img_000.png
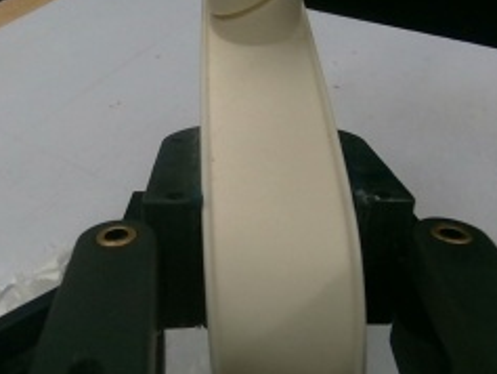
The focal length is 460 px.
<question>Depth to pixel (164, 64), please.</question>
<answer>About 37.8 centimeters.</answer>
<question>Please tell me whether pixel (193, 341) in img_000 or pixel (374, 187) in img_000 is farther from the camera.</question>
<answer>Pixel (193, 341) in img_000.</answer>
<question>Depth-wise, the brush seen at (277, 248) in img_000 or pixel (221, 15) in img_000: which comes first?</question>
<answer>The brush seen at (277, 248) in img_000.</answer>
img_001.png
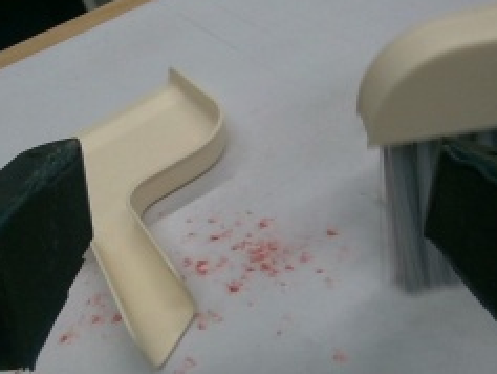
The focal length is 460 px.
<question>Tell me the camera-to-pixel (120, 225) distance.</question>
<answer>About 23.2 centimeters.</answer>
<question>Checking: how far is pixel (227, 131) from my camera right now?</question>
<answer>About 27.6 centimeters.</answer>
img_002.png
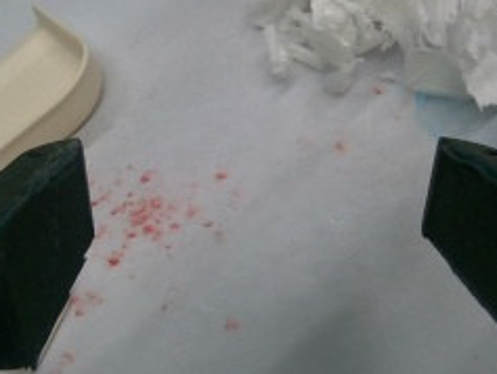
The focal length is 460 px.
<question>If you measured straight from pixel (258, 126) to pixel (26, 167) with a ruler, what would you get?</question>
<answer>About 10.7 centimeters.</answer>
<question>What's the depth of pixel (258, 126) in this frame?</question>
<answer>About 18.4 centimeters.</answer>
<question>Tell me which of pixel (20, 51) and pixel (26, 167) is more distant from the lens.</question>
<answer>Pixel (20, 51).</answer>
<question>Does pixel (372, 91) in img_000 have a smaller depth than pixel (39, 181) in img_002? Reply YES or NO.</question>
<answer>NO.</answer>
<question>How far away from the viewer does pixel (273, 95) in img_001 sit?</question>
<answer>About 29.2 centimeters.</answer>
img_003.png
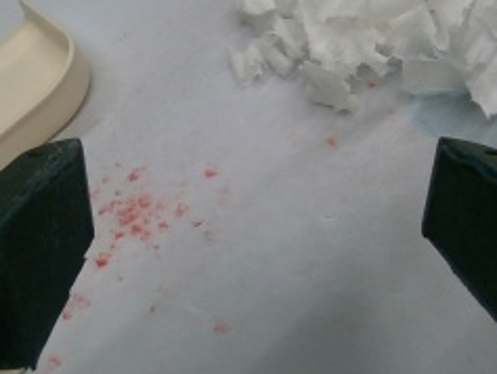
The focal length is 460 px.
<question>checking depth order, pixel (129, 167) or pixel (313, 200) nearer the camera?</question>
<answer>Pixel (313, 200).</answer>
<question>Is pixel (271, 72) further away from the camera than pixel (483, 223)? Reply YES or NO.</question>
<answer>YES.</answer>
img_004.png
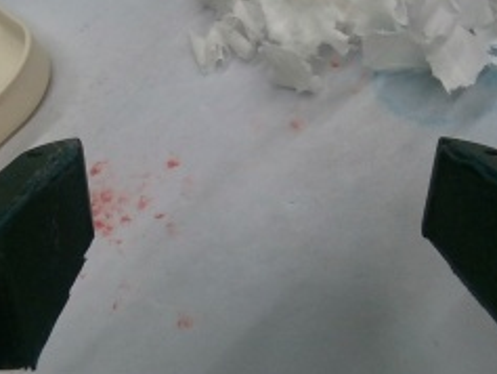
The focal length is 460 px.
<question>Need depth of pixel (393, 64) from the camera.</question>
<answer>About 16.0 centimeters.</answer>
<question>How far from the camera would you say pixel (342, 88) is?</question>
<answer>About 16.1 centimeters.</answer>
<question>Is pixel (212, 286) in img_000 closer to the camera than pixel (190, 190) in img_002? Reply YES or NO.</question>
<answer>YES.</answer>
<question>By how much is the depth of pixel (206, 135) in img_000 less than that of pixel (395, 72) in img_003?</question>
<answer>8.5 centimeters.</answer>
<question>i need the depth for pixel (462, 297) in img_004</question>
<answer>About 11.7 centimeters.</answer>
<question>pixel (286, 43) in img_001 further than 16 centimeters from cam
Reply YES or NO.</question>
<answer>YES.</answer>
